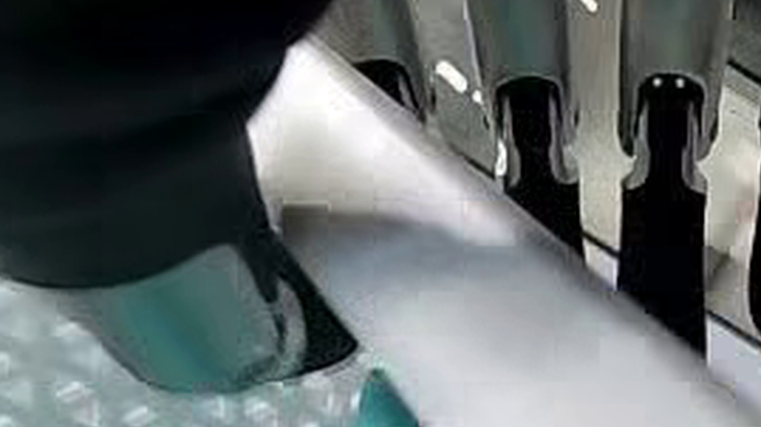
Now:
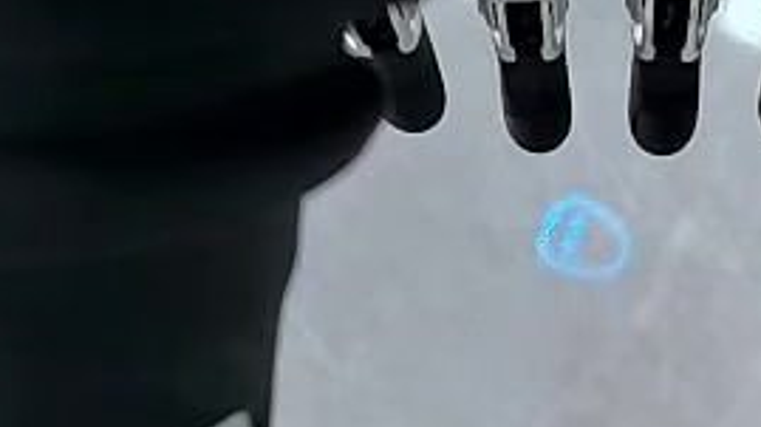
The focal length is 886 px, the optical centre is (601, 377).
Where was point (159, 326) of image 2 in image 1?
on the gripper
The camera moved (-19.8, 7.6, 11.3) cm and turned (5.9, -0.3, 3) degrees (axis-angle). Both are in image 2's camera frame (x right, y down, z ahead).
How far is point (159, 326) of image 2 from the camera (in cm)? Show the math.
Match in image 1: it moves with the camera, so can't triangulate
Estimated depth: about 6.2 cm
